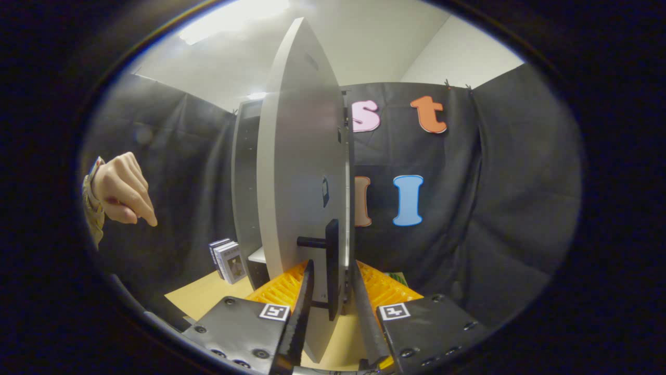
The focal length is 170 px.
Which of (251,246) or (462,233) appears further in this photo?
(462,233)

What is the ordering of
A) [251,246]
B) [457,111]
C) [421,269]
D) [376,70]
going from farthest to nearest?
[376,70], [421,269], [457,111], [251,246]

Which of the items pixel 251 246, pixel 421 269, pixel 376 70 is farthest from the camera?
pixel 376 70

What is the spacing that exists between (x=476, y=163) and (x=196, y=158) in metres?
1.684

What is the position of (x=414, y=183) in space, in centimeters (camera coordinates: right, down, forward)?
(40.8, -6.4, 82.6)

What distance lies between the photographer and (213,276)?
697 millimetres

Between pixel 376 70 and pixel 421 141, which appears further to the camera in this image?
pixel 376 70

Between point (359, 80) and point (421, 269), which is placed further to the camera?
point (359, 80)

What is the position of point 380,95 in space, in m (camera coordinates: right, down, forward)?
(0.257, -0.678, 0.831)

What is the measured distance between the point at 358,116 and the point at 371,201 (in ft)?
1.845

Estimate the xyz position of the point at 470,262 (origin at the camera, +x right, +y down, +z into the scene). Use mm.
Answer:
(756, 444, 663)

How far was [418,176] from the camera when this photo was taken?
2.680ft

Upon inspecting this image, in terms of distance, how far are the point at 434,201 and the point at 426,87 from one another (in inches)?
31.17

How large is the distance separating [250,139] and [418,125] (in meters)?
0.824

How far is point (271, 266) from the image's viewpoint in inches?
4.73

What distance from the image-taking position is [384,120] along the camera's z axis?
840 mm

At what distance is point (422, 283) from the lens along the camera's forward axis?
0.861 m

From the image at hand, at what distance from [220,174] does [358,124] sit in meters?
0.992

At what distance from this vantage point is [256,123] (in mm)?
547

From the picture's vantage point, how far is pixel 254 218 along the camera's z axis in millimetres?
594

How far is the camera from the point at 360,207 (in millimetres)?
928

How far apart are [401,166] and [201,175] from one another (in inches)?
48.13

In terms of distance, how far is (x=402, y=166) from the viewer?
0.839 meters
